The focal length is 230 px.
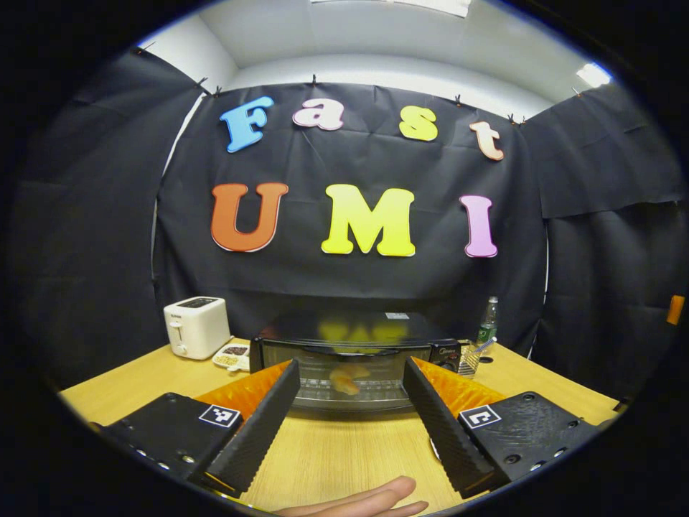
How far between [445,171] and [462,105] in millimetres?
552

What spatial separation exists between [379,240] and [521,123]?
1.186m

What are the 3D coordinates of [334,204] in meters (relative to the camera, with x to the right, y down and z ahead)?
(-0.034, -0.211, 0.768)

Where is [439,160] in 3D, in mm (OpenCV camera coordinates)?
(380, -457, 798)

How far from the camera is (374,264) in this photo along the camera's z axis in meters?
0.759

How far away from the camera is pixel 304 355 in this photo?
0.288 meters

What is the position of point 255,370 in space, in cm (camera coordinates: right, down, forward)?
(-13.3, 18.4, 28.2)

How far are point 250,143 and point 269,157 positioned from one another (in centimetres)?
12.7

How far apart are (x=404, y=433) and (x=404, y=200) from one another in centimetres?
77.2

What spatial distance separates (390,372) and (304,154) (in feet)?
2.706

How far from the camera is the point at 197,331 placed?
437 mm

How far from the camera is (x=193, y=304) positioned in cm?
49.6

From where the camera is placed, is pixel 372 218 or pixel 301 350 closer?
pixel 301 350

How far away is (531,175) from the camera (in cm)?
75.8

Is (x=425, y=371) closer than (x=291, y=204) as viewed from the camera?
Yes

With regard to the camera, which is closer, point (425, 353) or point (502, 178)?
point (425, 353)

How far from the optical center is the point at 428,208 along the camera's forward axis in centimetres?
78.8

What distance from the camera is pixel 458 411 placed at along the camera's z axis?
6.9cm

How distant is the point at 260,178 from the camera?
765mm

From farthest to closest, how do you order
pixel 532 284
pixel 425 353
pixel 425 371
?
pixel 532 284 → pixel 425 353 → pixel 425 371

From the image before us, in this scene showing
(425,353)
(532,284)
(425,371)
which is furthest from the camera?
(532,284)

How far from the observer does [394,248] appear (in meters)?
0.769

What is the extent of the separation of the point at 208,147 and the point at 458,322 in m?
1.292
